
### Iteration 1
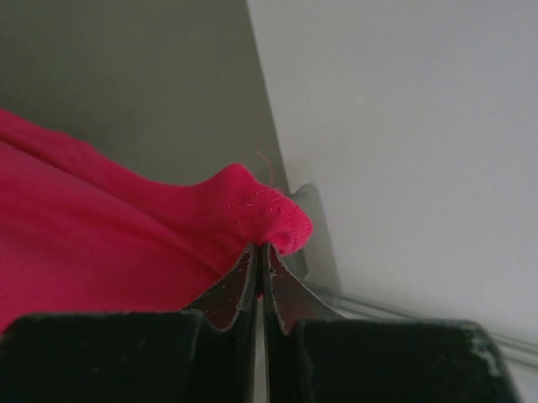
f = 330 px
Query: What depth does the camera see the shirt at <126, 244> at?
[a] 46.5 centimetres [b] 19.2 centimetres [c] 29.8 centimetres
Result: [b] 19.2 centimetres
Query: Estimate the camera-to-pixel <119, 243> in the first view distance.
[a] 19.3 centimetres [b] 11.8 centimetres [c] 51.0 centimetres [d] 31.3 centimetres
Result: [a] 19.3 centimetres
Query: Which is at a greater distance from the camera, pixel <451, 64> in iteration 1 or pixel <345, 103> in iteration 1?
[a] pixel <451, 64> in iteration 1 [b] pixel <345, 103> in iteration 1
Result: [b] pixel <345, 103> in iteration 1

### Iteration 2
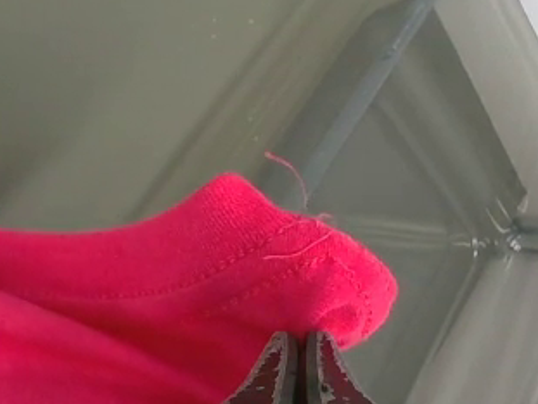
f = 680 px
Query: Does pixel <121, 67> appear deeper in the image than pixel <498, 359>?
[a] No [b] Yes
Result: [a] No
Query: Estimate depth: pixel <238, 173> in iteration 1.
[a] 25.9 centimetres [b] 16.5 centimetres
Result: [b] 16.5 centimetres

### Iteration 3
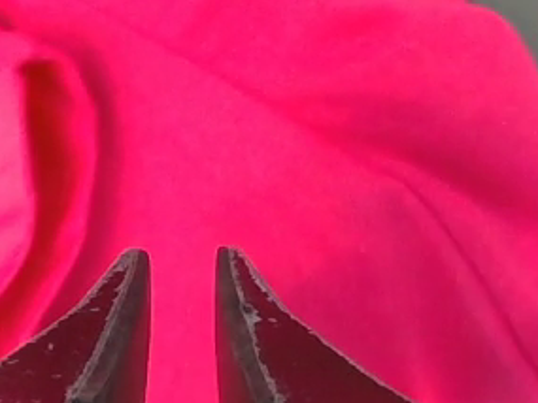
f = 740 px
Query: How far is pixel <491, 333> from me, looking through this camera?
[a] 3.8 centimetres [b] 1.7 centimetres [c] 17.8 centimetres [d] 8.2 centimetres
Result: [c] 17.8 centimetres
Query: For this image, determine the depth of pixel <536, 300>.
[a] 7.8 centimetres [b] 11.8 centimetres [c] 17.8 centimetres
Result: [c] 17.8 centimetres

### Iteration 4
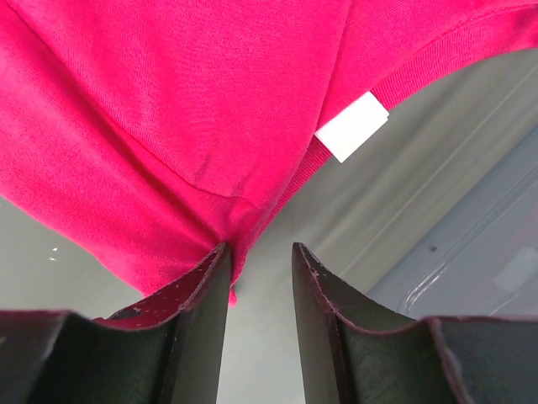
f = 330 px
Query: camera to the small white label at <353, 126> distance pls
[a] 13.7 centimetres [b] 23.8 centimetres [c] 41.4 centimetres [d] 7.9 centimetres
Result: [a] 13.7 centimetres
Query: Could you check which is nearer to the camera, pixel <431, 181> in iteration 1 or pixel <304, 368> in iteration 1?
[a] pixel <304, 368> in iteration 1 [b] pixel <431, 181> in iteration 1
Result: [a] pixel <304, 368> in iteration 1
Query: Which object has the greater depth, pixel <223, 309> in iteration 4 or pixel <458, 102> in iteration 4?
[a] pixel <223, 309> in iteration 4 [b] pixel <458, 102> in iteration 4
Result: [b] pixel <458, 102> in iteration 4
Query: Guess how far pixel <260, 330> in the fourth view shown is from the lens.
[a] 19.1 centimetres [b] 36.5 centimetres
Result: [a] 19.1 centimetres
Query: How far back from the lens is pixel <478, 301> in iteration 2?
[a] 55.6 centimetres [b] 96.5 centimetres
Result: [a] 55.6 centimetres
